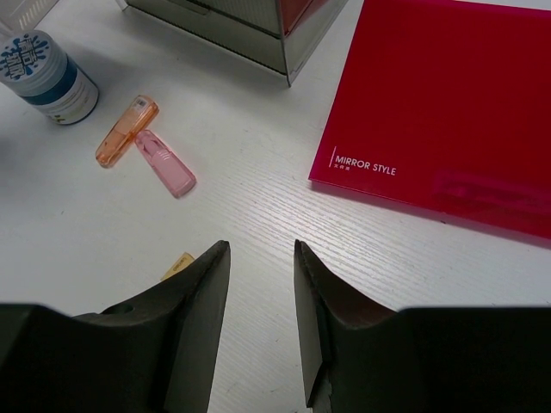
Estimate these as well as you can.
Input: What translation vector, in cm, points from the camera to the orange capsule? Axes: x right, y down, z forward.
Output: [-15.5, -8.5, 34.7]
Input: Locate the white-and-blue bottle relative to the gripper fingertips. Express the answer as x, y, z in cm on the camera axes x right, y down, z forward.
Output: [-21.0, -14.4, 16.7]
